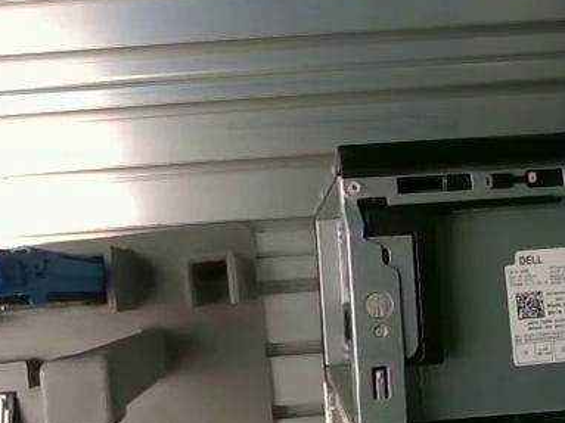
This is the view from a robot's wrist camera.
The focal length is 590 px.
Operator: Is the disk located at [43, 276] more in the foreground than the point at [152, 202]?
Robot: yep
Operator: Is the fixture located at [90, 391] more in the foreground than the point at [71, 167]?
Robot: yep
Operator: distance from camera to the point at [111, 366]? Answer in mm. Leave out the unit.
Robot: 230
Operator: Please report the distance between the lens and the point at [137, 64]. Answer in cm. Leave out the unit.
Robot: 39.0
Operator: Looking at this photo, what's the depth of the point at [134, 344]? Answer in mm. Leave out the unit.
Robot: 305
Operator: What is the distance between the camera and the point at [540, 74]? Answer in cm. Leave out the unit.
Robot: 38.8
